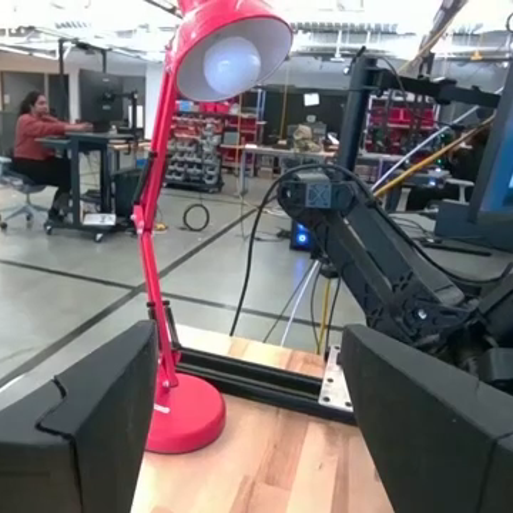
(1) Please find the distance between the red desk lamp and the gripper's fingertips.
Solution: 39.5 cm
